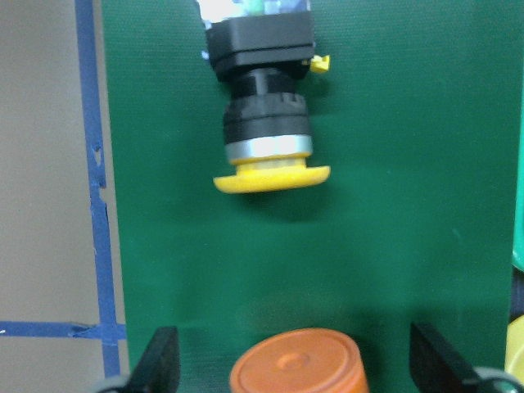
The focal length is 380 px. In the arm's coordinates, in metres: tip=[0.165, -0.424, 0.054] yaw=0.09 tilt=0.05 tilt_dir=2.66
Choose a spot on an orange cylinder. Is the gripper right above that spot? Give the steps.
Orange cylinder: pixel (296, 363)
Spot straight below the gripper: (291, 333)
Error right in the image ≈ 0.001 m
Error up in the image ≈ 0.002 m
Image right, in the arm's axes = (cos(yaw), sin(yaw)) = (cos(0.09), sin(0.09)) = (0.996, 0.090)
Image up, in the arm's axes = (-sin(yaw), cos(yaw)) = (-0.090, 0.996)
Move = error right · image right + error up · image up = 0.001 · (0.996, 0.090) + 0.002 · (-0.090, 0.996) = (0.001, 0.002) m
Target = tip + move = (0.165, -0.424) + (0.001, 0.002) = (0.166, -0.422) m
Distance to move = √(0.001² + 0.002²) = 0.002 m
Lined up (within 0.02 m)? 0.002 < 0.02, so yes
